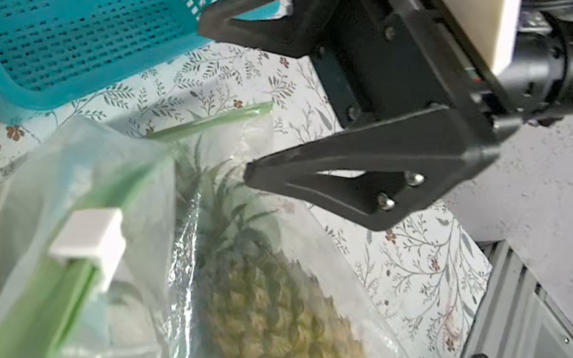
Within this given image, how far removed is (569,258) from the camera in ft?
2.662

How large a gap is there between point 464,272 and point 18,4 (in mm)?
630

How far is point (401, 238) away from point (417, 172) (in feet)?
1.555

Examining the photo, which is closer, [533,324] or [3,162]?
[3,162]

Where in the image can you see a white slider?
[88,239]

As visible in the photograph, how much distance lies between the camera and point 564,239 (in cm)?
80.1

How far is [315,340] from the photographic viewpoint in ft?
1.220

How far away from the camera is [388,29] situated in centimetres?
23.1

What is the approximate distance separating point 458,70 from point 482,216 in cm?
66.0

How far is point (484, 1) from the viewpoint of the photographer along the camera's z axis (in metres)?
0.202

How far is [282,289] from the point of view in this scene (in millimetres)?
380

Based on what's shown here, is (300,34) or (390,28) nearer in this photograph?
(390,28)

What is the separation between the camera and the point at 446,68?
21.2 cm

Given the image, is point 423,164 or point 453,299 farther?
point 453,299

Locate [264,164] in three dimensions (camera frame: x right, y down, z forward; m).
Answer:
(-0.012, -0.006, 0.217)

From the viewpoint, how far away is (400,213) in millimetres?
235

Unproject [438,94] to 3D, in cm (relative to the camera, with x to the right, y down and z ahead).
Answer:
(5.6, -3.2, 21.2)

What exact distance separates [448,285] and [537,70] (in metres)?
0.498
